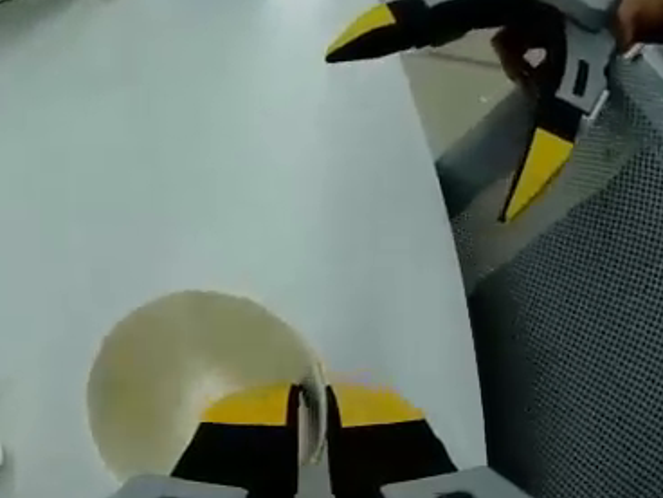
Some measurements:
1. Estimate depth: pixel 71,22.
385 mm
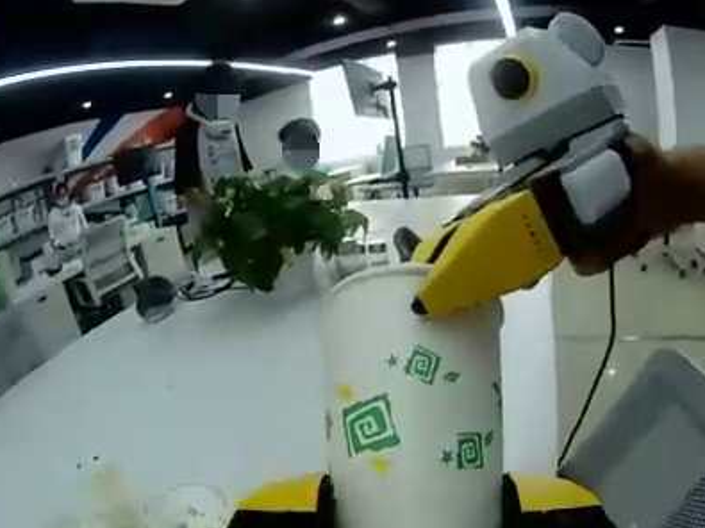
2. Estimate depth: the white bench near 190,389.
578 mm
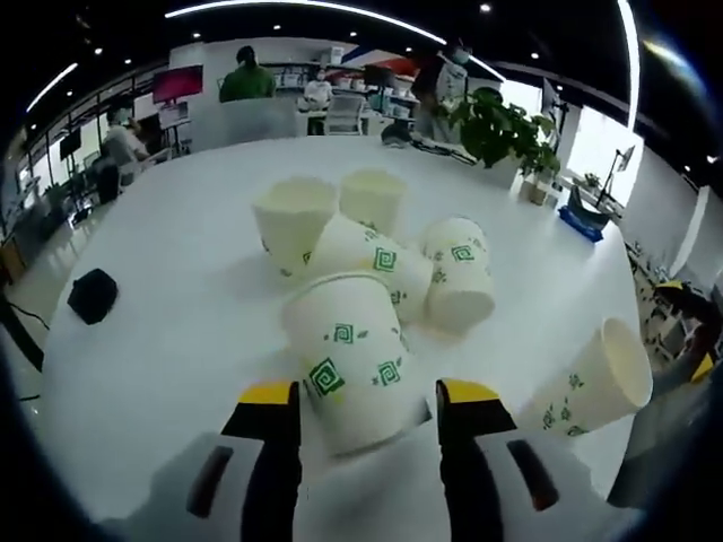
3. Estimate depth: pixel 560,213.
546 mm
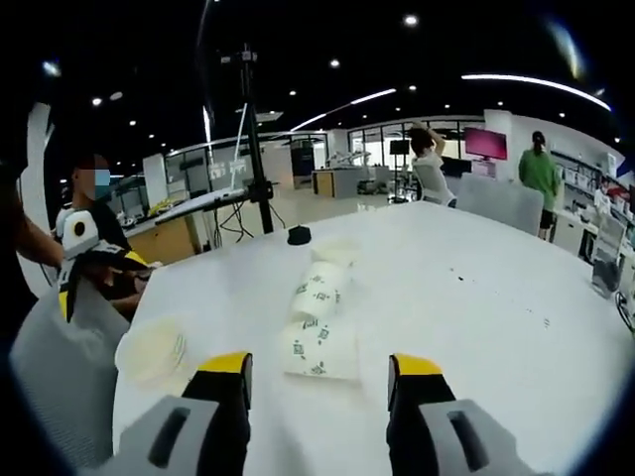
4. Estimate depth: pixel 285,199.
5004 mm
